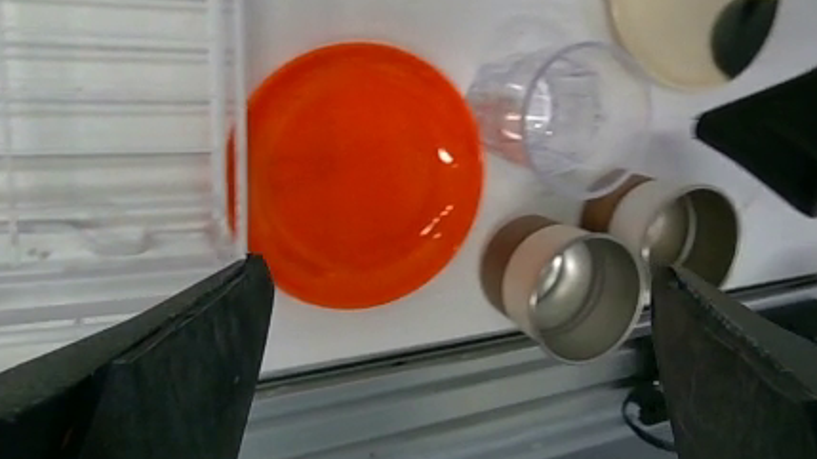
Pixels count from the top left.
gripper tip distance to the cream brown-banded cup at <564, 282> - 34.4 centimeters.
the plate at <366, 159> side-to-side offset from the gripper axis - Left by 6.7 centimeters.
the plate at <366, 159> offset from the jaw tips along pointing direction - 20.5 centimeters.
